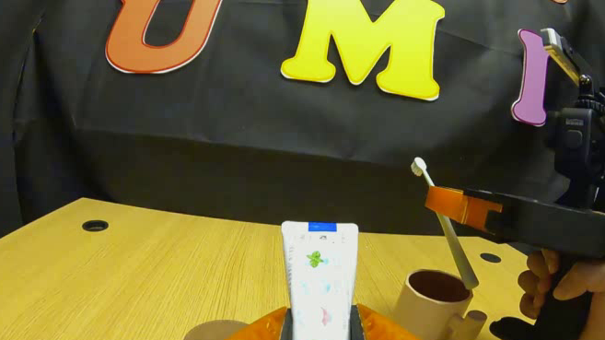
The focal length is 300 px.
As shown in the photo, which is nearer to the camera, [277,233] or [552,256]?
[552,256]

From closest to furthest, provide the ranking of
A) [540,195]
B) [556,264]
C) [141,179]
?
[556,264]
[141,179]
[540,195]

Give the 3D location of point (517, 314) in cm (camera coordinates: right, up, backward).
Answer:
(32.8, -25.0, -30.4)

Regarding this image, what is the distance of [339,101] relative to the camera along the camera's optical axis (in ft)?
1.948

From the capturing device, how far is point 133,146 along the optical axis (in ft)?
1.765

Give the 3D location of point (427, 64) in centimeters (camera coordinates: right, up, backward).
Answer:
(28.0, 27.8, -58.5)

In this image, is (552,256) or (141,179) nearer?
(552,256)

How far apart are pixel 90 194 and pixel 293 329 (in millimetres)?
666

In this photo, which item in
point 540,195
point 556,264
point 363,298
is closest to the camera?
point 556,264

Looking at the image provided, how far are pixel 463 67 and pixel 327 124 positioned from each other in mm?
376

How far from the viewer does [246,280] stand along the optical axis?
0.379 meters

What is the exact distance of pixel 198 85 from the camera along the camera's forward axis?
55.2cm

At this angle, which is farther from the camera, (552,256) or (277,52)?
(277,52)

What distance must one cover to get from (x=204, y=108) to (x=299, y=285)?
51.5cm

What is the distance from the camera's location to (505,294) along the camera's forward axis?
14.43 inches

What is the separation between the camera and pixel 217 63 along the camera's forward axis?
21.85 inches

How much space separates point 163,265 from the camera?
1.211 feet

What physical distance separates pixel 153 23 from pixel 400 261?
772mm

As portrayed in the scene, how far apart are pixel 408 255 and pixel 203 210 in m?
0.436

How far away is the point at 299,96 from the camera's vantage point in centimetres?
58.5

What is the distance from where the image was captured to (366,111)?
600 mm

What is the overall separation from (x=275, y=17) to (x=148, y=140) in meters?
0.401

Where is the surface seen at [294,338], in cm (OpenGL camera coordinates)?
(-0.5, -8.5, -11.0)
